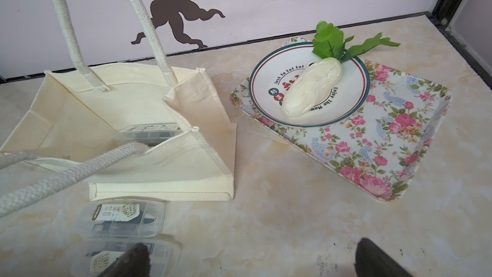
Q1. Horizontal centring check: should the bag located at column 88, row 101 move left or right, with the camera held still?
A1. right

Q2. Across the image, toward the bag located at column 88, row 101, which way does the floral tray located at column 372, row 147 need to go? Left or right?
A2. left

Q3. In this photo, with respect to the white radish located at column 309, row 91, does the bag located at column 88, row 101 appear left or right?
A3. left

